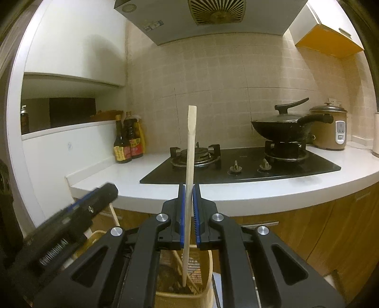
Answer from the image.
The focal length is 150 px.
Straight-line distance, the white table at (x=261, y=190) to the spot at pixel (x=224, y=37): 93 cm.
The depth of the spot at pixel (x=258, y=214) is 31 cm.
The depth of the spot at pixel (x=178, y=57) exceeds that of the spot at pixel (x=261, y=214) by 48 cm.
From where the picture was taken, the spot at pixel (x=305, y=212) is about 29 cm away.
